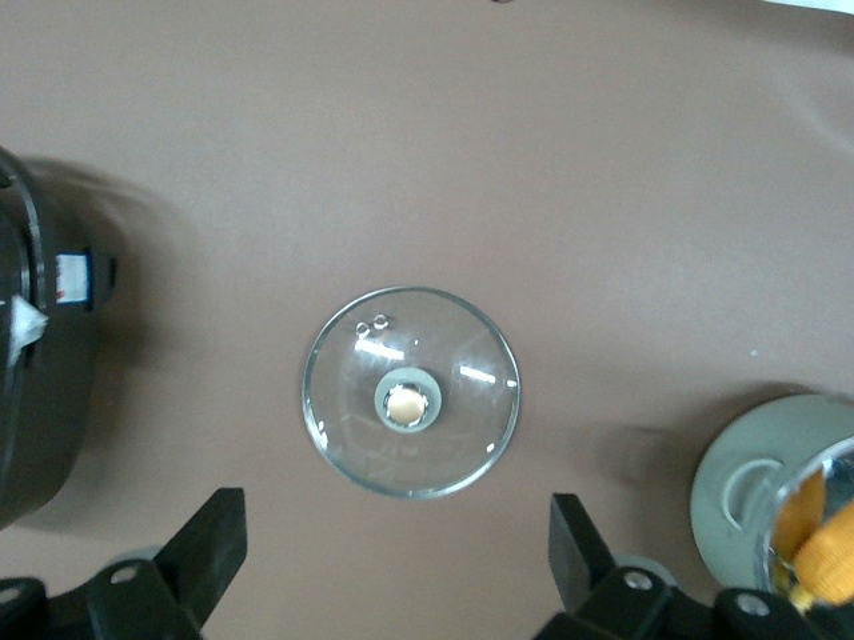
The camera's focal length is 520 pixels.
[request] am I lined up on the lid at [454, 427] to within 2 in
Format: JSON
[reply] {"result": false}
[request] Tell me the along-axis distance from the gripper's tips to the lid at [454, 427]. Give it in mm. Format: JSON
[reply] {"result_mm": 410}
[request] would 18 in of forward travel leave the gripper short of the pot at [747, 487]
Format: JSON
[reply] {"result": false}
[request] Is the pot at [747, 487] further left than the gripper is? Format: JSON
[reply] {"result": false}
